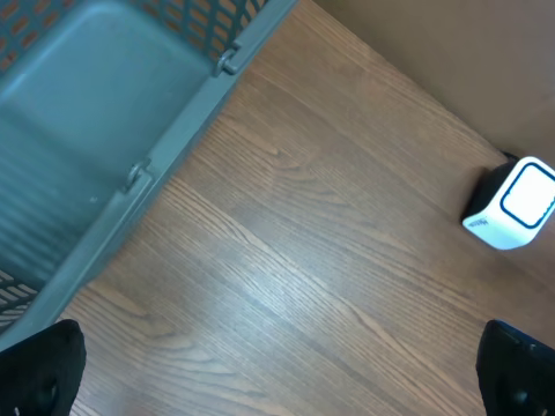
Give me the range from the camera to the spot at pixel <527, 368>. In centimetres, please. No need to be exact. Roughly 7 centimetres.
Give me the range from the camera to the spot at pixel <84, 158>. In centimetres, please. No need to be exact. Roughly 48 centimetres.
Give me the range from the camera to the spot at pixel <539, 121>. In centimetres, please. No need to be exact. Roughly 57 centimetres.
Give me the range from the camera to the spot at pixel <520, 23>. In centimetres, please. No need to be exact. Roughly 48 centimetres.
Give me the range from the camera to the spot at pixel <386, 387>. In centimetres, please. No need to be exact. Roughly 52 centimetres.
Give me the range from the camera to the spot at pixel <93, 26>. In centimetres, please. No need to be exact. Roughly 51 centimetres.
